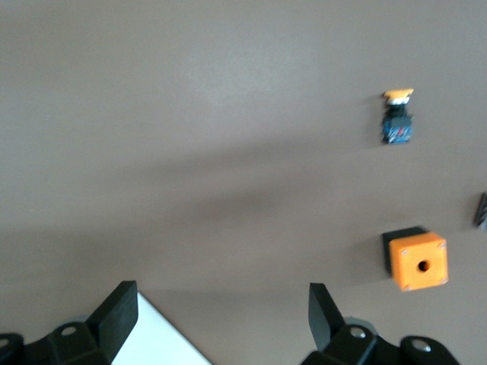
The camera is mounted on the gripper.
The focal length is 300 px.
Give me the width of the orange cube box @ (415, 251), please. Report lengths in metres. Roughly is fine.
About 0.10 metres.
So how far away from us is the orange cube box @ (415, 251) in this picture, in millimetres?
Looks like 463 millimetres.
